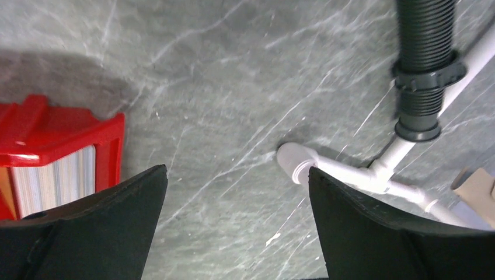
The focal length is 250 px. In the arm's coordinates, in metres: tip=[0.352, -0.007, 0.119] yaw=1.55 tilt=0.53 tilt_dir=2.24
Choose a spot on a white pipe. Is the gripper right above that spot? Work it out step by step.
White pipe: pixel (480, 53)
Going straight down, the gripper lands at: (193, 103)
Error right in the image ≈ 0.377 m
Error up in the image ≈ 0.018 m
Image right, in the arm's axes = (cos(yaw), sin(yaw)) = (cos(1.55), sin(1.55)) = (0.021, 1.000)
Image up, in the arm's axes = (-sin(yaw), cos(yaw)) = (-1.000, 0.021)
Move = error right × image right + error up × image up = 0.377 × (0.021, 1.000) + 0.018 × (-1.000, 0.021) = (-0.010, 0.377) m
Target = tip + move = (0.352, -0.007) + (-0.010, 0.377) = (0.342, 0.370) m
Length of the move = √((-0.010)² + 0.377²) = 0.377 m
Lined up (within 0.02 m)? 0.377 ≥ 0.02, so no
